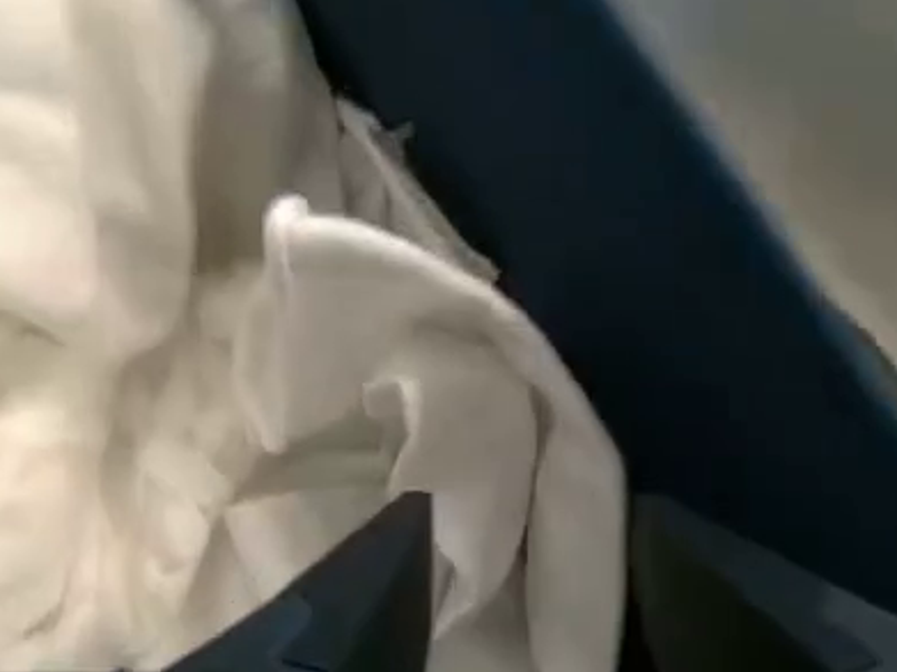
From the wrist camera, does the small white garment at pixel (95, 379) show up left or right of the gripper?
left

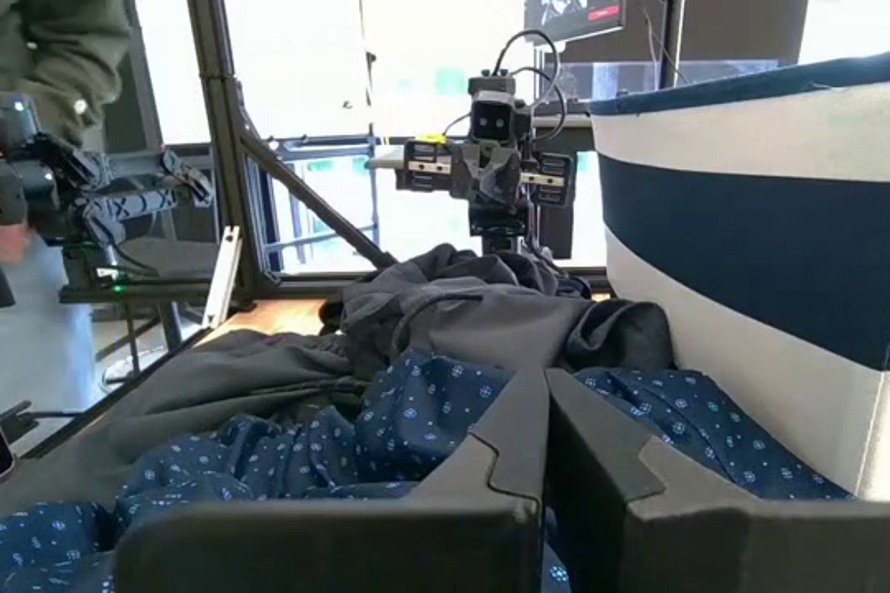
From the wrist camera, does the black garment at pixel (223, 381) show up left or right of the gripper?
left

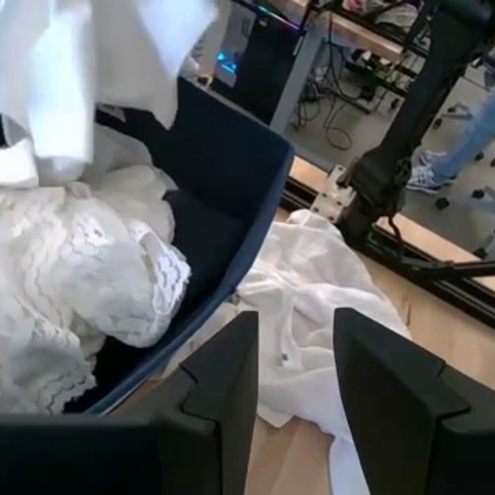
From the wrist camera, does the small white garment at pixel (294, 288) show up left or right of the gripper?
right

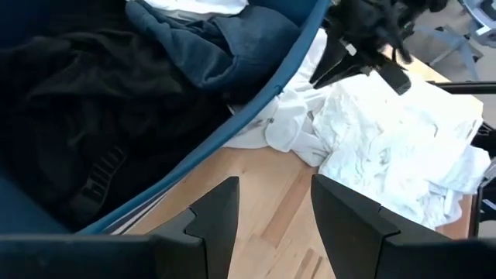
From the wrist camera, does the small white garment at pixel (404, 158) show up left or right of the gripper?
right

